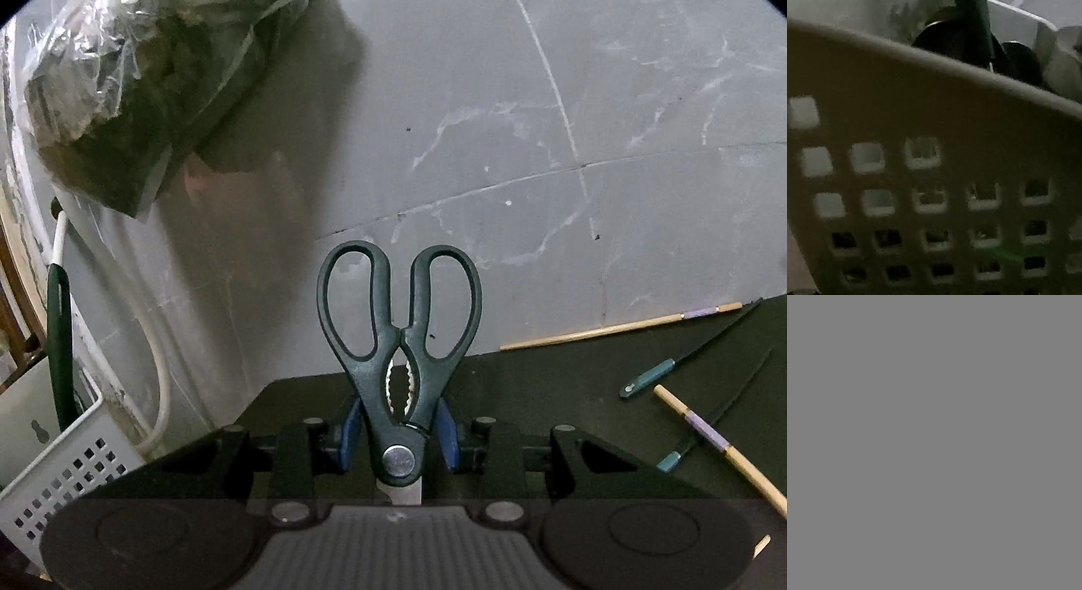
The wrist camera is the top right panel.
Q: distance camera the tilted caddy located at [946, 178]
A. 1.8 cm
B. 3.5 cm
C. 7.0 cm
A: C
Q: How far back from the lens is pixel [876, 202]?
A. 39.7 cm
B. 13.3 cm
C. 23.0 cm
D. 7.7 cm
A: D
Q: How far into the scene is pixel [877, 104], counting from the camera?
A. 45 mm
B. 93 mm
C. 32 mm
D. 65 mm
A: D
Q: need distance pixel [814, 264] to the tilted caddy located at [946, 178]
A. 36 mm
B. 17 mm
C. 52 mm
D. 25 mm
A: A
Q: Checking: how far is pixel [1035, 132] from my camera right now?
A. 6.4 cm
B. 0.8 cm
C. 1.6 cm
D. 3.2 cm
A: A
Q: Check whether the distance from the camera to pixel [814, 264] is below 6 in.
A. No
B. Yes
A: B
